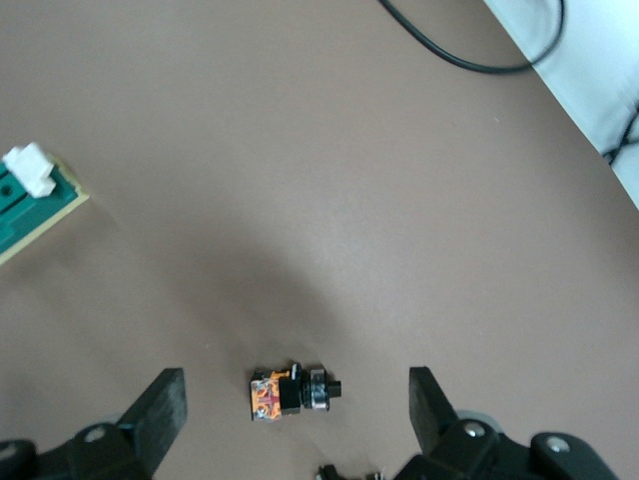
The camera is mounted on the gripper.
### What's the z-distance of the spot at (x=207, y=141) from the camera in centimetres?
Around 34.5 cm

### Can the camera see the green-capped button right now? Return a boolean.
False

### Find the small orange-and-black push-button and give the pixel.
(x=290, y=392)

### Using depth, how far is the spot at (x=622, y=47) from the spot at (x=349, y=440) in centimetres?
Around 45.0 cm

